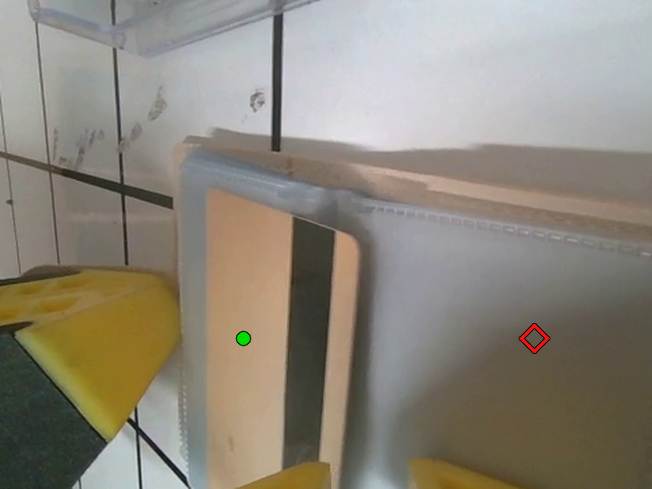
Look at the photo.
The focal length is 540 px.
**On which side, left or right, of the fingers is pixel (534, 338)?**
Right.

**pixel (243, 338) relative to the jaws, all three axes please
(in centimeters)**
Left 2.8 cm / up 0.9 cm / forward 3.5 cm.

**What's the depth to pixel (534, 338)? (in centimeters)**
7.6 cm.

